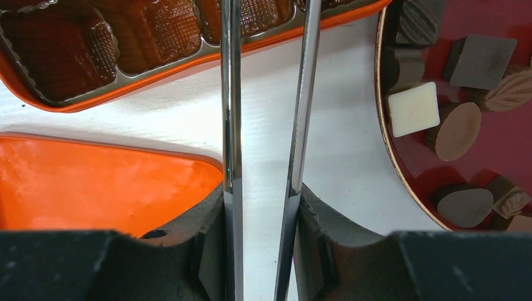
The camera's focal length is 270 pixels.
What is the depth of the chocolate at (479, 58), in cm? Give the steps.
Actual size: about 2.7 cm
Edges: (476, 87), (482, 36)
Size in pixels = sqrt((482 - 476)^2 + (87 - 36)^2) = 51 px
Distance = focal length * actual size / size in pixels = 270 * 2.7 / 51 = 14.3 cm
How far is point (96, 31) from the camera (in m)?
0.162
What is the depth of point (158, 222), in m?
0.211
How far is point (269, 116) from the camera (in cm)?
18.3
